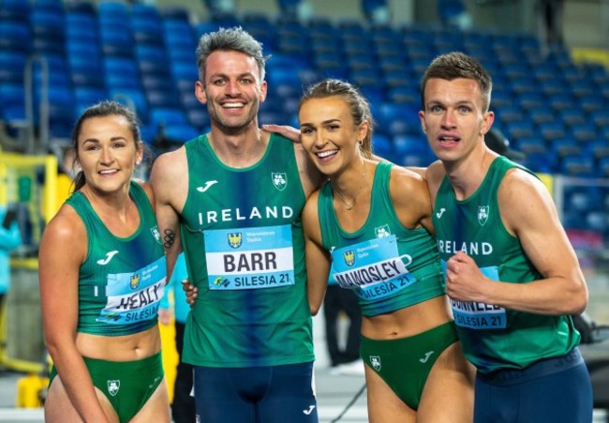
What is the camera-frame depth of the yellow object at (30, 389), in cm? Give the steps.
Opposite edges: (32, 374), (32, 408)
Actual size across the view: about 21.6 cm
Apparent size = 408 - 374 = 34 px
Focal length: about 1020 px
Distance from the camera = focal length * actual size / apparent size = 1020 * 21.6 / 34 = 648.0 cm
